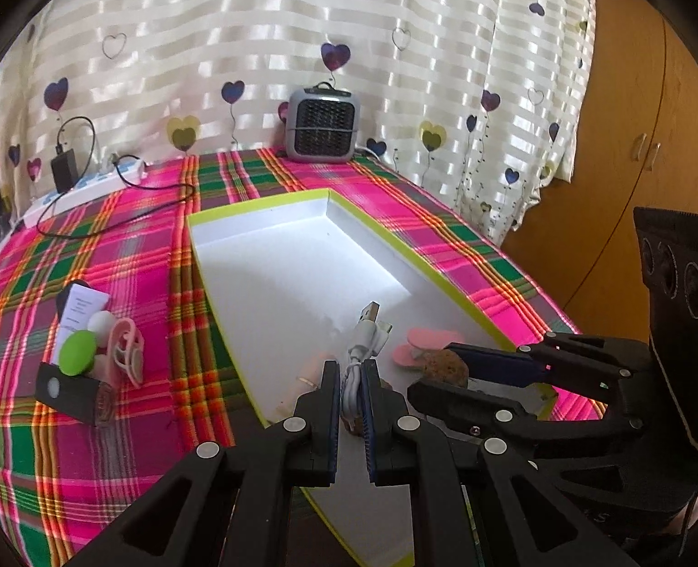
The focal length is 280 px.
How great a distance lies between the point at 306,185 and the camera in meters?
0.369

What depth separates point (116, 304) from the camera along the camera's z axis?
0.553ft

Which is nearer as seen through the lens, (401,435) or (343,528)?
(401,435)

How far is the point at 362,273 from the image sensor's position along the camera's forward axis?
238 millimetres

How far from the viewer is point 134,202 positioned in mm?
289

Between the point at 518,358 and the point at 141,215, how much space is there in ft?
1.254

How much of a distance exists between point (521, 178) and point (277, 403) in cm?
85.1

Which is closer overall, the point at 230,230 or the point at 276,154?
the point at 230,230

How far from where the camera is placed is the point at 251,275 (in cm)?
21.6

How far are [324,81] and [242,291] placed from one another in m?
0.421

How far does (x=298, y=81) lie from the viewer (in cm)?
42.3

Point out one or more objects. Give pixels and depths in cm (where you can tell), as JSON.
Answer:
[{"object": "grey mini heater", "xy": [323, 123], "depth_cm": 40.2}, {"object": "coiled white USB cable", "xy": [364, 338]}, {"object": "pink clip", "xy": [421, 347], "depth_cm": 15.8}, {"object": "power strip", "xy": [79, 195]}, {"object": "brown walnut", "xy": [444, 368], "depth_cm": 13.2}]

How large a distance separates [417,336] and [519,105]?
77.6 cm

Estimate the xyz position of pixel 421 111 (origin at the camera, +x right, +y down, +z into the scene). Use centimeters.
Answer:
(16.5, -39.3, 54.0)

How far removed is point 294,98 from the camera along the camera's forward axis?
371mm

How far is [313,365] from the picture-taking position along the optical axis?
0.529 feet

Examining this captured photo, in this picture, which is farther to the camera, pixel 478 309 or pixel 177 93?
pixel 177 93

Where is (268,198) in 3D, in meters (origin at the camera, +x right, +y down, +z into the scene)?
(-0.076, -0.081, 0.251)
